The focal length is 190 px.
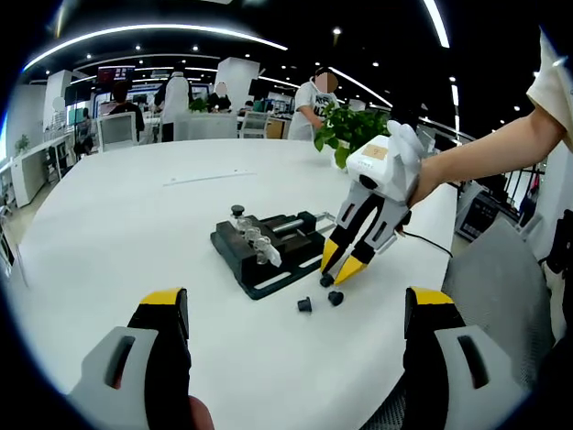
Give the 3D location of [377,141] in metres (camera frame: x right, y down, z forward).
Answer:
(0.093, -0.075, 0.173)

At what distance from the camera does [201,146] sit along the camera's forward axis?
34.03 inches

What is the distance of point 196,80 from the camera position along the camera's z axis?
4.40 metres

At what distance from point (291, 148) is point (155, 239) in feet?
3.13

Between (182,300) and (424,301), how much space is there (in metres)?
0.13

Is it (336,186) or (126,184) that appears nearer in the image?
(126,184)

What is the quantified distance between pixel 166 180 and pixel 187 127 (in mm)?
923

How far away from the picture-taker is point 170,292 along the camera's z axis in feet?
0.29

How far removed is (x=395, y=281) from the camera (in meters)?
0.27

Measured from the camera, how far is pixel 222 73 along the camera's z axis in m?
3.71

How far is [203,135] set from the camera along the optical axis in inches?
49.16

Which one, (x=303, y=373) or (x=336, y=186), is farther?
(x=336, y=186)

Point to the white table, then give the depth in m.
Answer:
[131,205], 0.328 m

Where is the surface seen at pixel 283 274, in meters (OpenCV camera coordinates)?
(-0.004, 0.081, 0.254)

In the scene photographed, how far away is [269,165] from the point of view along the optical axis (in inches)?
27.92

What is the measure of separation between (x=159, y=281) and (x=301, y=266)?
197mm

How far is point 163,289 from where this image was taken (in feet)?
0.63

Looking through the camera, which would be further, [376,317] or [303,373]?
[376,317]
